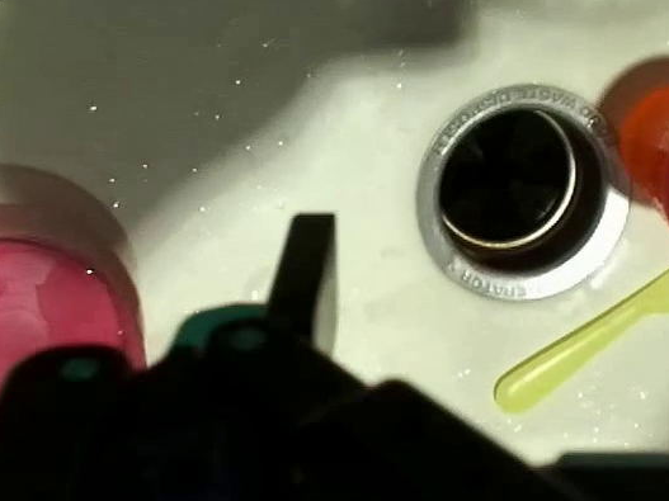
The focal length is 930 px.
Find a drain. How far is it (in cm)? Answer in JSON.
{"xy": [522, 182], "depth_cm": 48.3}
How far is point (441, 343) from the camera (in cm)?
48.0
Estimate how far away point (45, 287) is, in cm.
42.5
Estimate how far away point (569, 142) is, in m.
0.480
